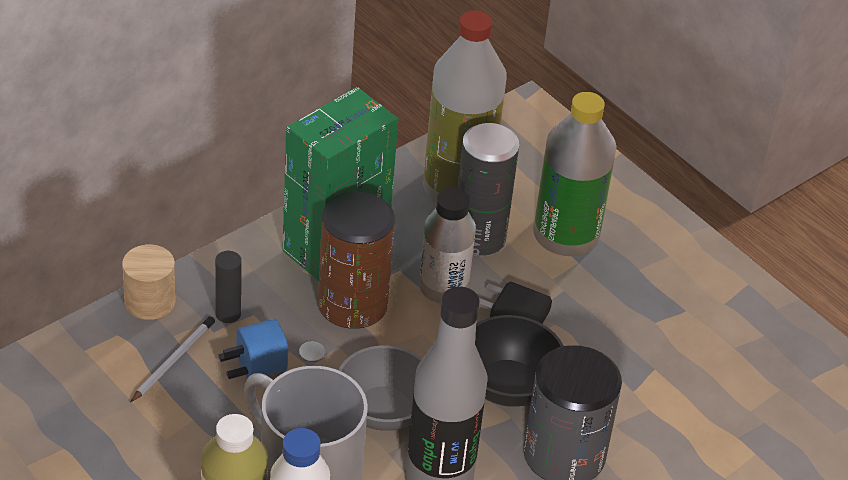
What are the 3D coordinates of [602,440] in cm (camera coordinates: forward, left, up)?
(177.0, -15.4, -17.3)

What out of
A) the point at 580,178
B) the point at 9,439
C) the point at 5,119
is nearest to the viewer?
the point at 9,439

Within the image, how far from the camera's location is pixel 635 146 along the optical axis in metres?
3.410

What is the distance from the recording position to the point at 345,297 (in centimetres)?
188.3

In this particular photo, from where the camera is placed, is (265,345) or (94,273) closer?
(265,345)

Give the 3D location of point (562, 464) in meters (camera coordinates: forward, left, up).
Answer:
(1.779, -0.120, -0.195)

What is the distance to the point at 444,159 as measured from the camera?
1998mm

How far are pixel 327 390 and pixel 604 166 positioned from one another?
358mm

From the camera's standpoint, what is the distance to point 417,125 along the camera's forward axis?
3.409m

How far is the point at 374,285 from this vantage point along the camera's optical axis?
6.162 feet

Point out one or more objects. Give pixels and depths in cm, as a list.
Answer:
- bowl [385, 384]: 186.5 cm

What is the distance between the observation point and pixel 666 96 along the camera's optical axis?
335.5 centimetres

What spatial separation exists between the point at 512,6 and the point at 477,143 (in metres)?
1.771

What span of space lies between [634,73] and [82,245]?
1.303 metres

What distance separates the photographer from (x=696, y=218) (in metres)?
2.054

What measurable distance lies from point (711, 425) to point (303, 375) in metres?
0.384

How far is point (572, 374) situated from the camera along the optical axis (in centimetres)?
174.9

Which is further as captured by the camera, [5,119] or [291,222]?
[5,119]
